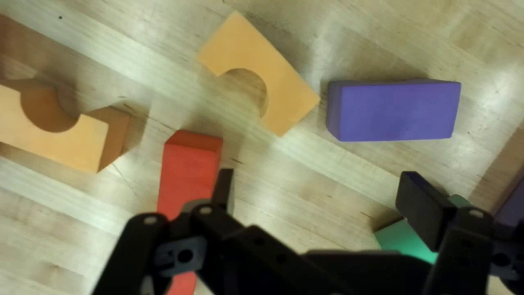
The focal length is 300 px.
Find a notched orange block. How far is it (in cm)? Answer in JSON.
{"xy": [53, 143], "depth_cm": 19.8}
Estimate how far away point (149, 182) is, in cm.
24.6
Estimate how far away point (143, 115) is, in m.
0.230
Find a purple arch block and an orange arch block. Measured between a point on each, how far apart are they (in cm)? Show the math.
Purple arch block: pixel (397, 110), depth: about 19.2 cm
Orange arch block: pixel (274, 70), depth: about 18.4 cm
Offset in the image plane: about 8.2 cm
Depth offset = 19.2 - 18.4 = 0.8 cm
Distance = sqrt(offset in the image plane^2 + depth offset^2) = sqrt(8.2^2 + 0.8^2) = 8.2 cm
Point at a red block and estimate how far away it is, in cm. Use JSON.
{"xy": [188, 175], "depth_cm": 20.4}
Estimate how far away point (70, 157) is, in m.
0.201
